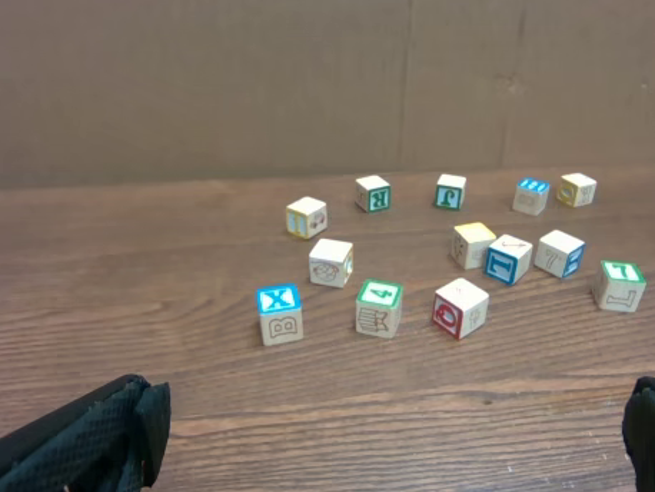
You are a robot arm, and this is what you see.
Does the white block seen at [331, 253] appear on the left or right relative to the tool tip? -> left
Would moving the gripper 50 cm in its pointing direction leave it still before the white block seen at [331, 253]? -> no
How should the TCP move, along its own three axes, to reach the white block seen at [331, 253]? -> left: 4.1 cm, down: 11.6 cm and forward: 28.3 cm
